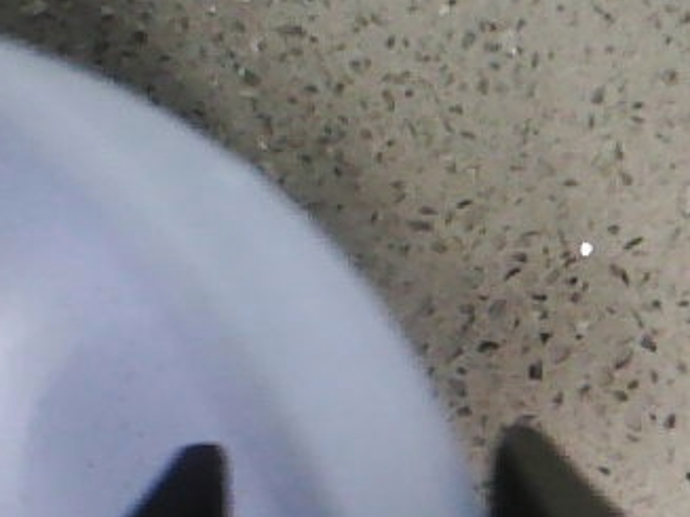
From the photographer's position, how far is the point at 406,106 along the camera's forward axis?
0.18 metres

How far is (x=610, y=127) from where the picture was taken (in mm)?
176

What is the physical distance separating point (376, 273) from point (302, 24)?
47 millimetres

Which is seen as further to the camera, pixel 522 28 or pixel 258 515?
pixel 522 28

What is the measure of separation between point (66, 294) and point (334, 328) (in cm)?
4.4

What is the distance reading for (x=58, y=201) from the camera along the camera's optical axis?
15.0 cm

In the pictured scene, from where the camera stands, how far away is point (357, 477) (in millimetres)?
116

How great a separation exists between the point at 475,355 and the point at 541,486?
0.256ft

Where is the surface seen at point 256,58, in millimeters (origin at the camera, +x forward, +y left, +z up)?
(186, 16, 36)

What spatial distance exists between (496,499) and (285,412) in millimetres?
29

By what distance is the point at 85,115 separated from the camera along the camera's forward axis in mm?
152

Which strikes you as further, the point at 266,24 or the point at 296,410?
the point at 266,24

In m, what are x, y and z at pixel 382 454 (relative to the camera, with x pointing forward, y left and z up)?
(0.123, -0.005, -0.023)

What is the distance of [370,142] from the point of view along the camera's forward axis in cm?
18.2

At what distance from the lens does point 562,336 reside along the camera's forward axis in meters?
0.17

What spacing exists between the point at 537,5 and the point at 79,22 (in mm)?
83

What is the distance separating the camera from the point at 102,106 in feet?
0.52

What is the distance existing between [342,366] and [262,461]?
0.02 m

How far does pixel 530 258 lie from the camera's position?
17.6 cm

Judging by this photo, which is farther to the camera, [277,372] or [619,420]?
[619,420]

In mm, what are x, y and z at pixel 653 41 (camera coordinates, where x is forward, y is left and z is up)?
(175, -53, 37)
